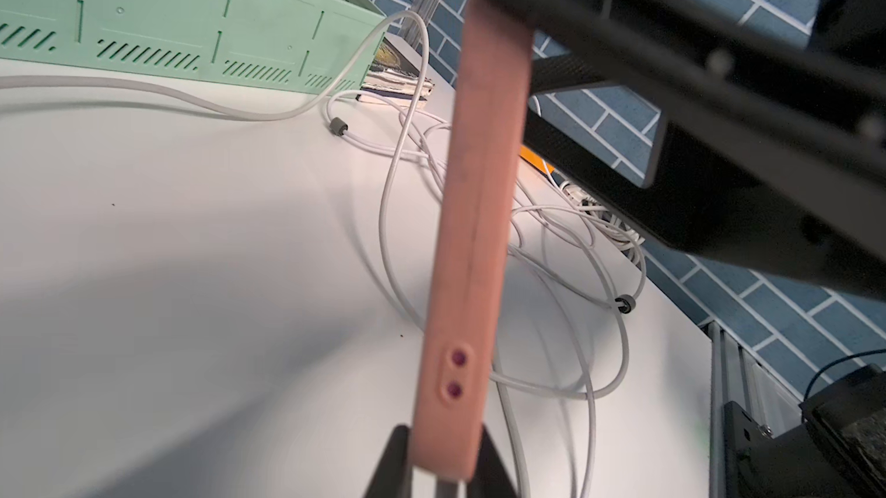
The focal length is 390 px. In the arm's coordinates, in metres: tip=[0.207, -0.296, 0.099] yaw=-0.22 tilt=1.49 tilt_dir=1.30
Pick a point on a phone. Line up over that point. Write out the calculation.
Phone: at (489, 171)
Going straight down, the gripper lands: below the image
Offset right in the image: about -0.026 m
Offset up in the image: about 0.006 m
Image right, in the arm's axes = (cos(yaw), sin(yaw)) = (cos(-0.22), sin(-0.22)) = (0.976, -0.218)
Image up, in the arm's axes = (-sin(yaw), cos(yaw)) = (0.218, 0.976)
Move = offset right * image right + offset up * image up = -0.026 * (0.976, -0.218) + 0.006 * (0.218, 0.976) = (-0.024, 0.012) m
New position = tip + move = (0.207, -0.296) + (-0.024, 0.012) = (0.183, -0.284) m
Distance to move = sqrt((-0.024)^2 + 0.012^2) = 0.027 m
Already lined up (within 0.02 m)? 0.027 >= 0.02, so no
